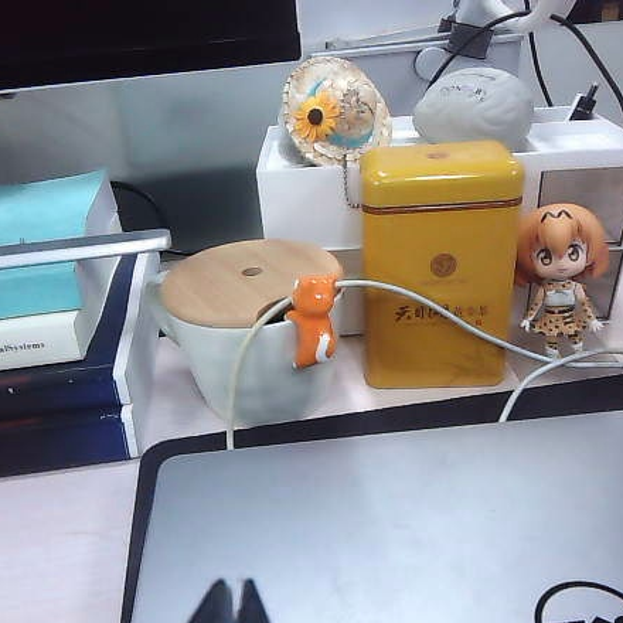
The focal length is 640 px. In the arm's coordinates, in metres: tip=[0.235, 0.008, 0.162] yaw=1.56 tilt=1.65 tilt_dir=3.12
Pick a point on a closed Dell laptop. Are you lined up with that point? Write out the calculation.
Closed Dell laptop: pixel (448, 554)
Where the gripper would land if lowered straight down: below the picture
Gap right in the picture ≈ 0.054 m
Gap up in the picture ≈ 0.116 m
Picture right, in the arm's axes = (cos(yaw), sin(yaw)) = (cos(1.56), sin(1.56)) = (0.011, 1.000)
Picture up, in the arm's axes = (-sin(yaw), cos(yaw)) = (-1.000, 0.011)
Move = gap right · picture right + gap up · picture up = 0.054 · (0.011, 1.000) + 0.116 · (-1.000, 0.011) = (-0.115, 0.055) m
Goal = tip + move = (0.235, 0.008) + (-0.115, 0.055) = (0.120, 0.063) m
Distance to move = √((-0.115)² + 0.055²) = 0.127 m
Lined up (within 0.02 m)? 0.127 ≥ 0.02, so no
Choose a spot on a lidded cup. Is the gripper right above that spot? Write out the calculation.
Lidded cup: pixel (272, 377)
Where the gripper would land if lowered straight down: below the picture
Gap right in the picture ≈ -0.018 m
Gap up in the picture ≈ 0.226 m
Picture right, in the arm's axes = (cos(yaw), sin(yaw)) = (cos(1.56), sin(1.56)) = (0.011, 1.000)
Picture up, in the arm's axes = (-sin(yaw), cos(yaw)) = (-1.000, 0.011)
Move = gap right · picture right + gap up · picture up = -0.018 · (0.011, 1.000) + 0.226 · (-1.000, 0.011) = (-0.226, -0.016) m
Goal = tip + move = (0.235, 0.008) + (-0.226, -0.016) = (0.009, -0.008) m
Distance to move = √((-0.226)² + (-0.016)²) = 0.227 m
Lined up (within 0.02 m)? 0.227 ≥ 0.02, so no
